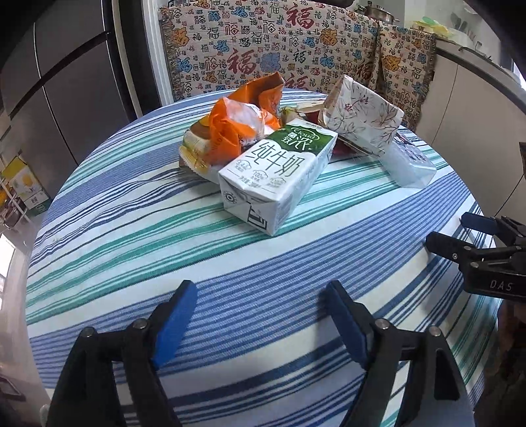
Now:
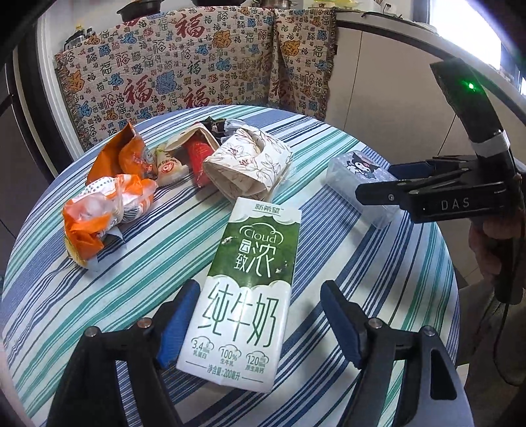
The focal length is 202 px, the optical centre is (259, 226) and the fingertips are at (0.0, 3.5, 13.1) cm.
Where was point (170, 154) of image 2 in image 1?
[305, 115]
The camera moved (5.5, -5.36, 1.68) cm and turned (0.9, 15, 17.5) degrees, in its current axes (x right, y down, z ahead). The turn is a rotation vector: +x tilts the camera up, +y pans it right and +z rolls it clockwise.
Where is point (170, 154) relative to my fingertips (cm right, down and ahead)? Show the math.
In image 1: (305, 115)
Lens distortion: too large to triangulate
Estimated depth ≈ 21.7 cm
Right of the camera ≈ -10.9 cm
Down from the camera ≈ -8.8 cm
Offset = (right, down, depth) - fingertips = (-10.9, -8.8, 21.7) - (0.0, 3.5, 13.1) = (-10.9, -12.3, 8.6) cm
If I closed now, would that point be between the fingertips? no
